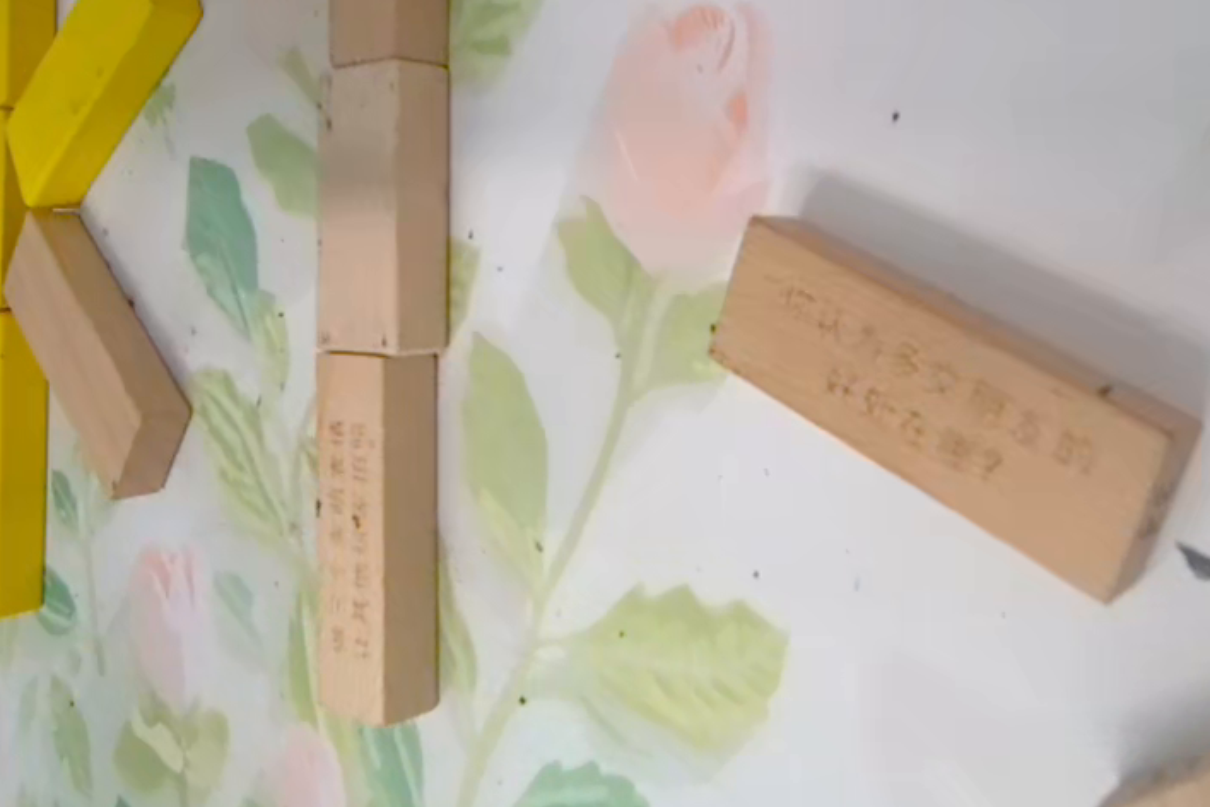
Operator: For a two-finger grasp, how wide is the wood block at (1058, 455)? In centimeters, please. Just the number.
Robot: 2.6
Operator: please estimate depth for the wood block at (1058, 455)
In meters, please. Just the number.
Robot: 0.162
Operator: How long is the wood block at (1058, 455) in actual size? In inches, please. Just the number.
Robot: 3.0
